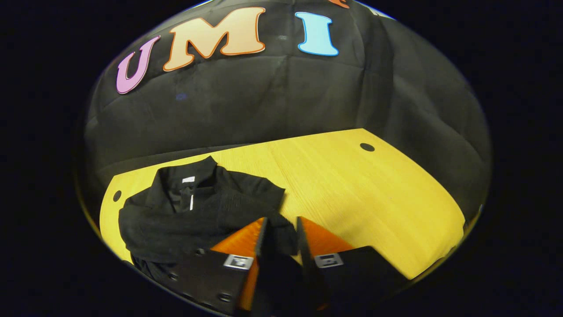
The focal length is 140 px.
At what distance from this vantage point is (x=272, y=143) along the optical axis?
1.375ft

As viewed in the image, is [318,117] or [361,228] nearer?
[361,228]

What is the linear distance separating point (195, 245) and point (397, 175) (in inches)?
18.41

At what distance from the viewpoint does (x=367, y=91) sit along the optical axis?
0.406 metres

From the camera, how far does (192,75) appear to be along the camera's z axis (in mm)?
305

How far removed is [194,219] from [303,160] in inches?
11.08

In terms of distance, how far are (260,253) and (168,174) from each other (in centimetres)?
32.3

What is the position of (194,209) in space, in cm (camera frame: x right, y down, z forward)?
(-15.3, 9.8, 19.5)

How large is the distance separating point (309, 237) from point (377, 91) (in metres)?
0.611

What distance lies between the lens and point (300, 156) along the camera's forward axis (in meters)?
0.359

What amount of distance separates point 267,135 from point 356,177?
35.7cm

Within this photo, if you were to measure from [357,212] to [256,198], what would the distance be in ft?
0.597

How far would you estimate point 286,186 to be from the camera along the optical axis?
27.1 centimetres

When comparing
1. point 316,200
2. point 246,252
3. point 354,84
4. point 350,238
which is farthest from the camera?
point 354,84

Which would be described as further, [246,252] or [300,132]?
[300,132]

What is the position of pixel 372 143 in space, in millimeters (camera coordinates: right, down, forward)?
(323, -66, 418)

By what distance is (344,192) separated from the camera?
0.813ft

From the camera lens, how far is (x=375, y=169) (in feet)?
0.996

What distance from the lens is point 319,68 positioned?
0.366 meters

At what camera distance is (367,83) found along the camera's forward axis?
38.3 cm

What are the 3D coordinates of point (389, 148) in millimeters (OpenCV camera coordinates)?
(392, -48, 396)

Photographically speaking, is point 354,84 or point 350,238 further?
point 354,84

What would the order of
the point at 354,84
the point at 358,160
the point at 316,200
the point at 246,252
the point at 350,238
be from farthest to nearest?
1. the point at 354,84
2. the point at 358,160
3. the point at 316,200
4. the point at 350,238
5. the point at 246,252
